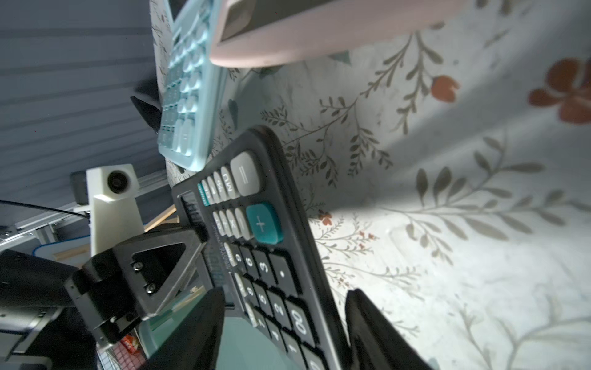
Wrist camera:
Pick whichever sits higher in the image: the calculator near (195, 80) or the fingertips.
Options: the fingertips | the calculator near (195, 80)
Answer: the calculator near (195, 80)
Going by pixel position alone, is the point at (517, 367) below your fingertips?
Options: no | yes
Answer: yes
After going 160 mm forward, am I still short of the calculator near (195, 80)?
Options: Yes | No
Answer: No
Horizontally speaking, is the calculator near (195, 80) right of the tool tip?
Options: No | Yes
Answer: No
